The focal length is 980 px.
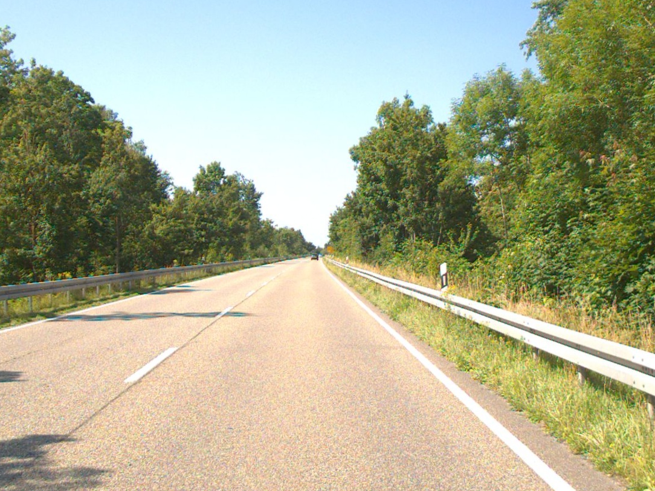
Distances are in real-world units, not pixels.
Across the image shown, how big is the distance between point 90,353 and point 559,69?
11.2 meters

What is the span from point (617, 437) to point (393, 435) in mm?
1947

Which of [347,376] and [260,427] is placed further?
[347,376]

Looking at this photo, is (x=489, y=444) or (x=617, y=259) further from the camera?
(x=617, y=259)

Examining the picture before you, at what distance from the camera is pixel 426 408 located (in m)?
9.85

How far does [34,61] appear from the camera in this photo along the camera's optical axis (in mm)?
77207

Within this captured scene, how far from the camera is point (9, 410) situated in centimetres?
959

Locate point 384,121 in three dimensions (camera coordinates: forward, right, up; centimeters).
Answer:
(6579, 386, 798)

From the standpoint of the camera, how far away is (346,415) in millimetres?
9430

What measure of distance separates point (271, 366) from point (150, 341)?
14.9 ft

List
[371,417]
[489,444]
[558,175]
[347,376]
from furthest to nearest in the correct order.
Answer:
[558,175] → [347,376] → [371,417] → [489,444]

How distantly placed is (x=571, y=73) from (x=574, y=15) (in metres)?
1.01

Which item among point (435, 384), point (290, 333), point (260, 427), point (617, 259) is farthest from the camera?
point (290, 333)

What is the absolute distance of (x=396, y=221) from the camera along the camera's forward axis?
6460 cm

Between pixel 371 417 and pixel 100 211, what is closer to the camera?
pixel 371 417

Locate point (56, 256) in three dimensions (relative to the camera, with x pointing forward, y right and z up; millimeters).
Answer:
(42523, -11820, -472)

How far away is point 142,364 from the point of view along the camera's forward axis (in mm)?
13574

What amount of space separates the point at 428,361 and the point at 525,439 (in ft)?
19.3

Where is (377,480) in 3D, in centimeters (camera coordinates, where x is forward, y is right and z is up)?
(671, 34, -154)

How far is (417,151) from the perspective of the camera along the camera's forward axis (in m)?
55.0

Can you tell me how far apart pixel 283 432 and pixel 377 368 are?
4.99 meters

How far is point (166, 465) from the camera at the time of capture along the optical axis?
7181 mm

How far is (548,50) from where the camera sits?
2142cm
